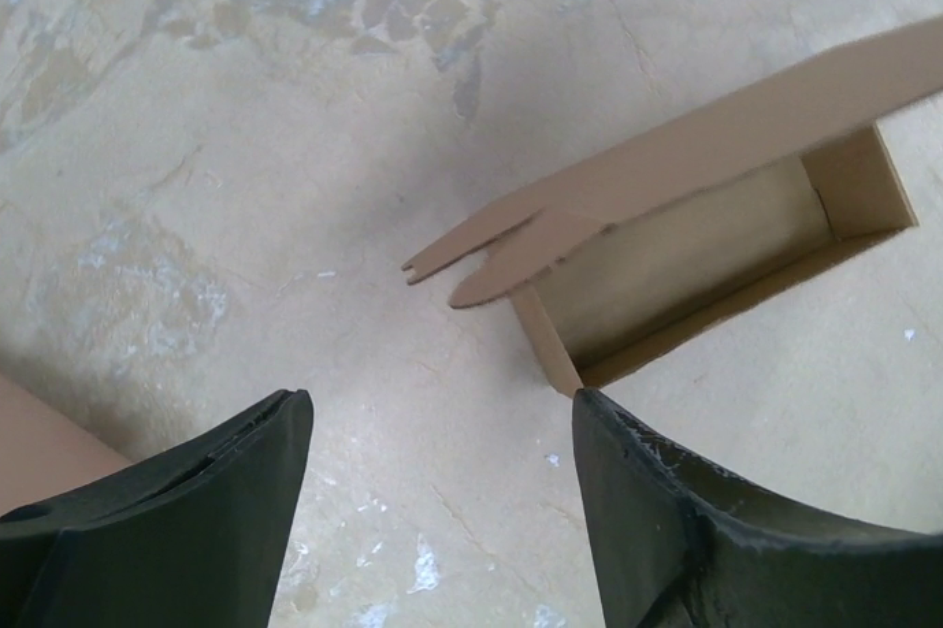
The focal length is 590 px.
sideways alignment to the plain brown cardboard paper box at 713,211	right 14 centimeters
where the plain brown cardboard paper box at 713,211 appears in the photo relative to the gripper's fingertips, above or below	above
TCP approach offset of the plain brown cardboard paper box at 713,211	17 centimeters
